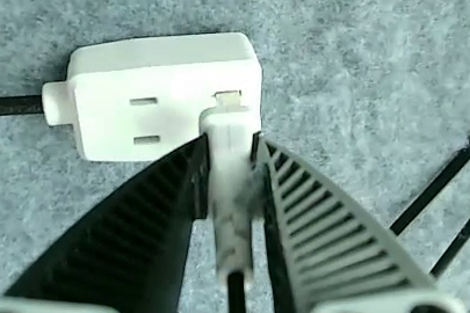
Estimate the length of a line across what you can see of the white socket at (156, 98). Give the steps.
Physical size ≈ 5.7 cm
Edge pixels: (44, 108), (261, 89)
Size in the image = √((261 - 44)² + (108 - 89)²) = 218 px
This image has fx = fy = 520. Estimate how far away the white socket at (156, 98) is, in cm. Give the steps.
Depth = focal length · physical size / size in the image = 520 · 5.7 / 218 = 13.6 cm
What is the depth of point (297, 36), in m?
0.160
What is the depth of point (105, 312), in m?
0.076
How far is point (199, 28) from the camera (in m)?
0.149
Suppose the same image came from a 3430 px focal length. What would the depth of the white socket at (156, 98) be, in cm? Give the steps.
Depth = focal length · physical size / size in the image = 3430 · 5.7 / 218 = 89.7 cm
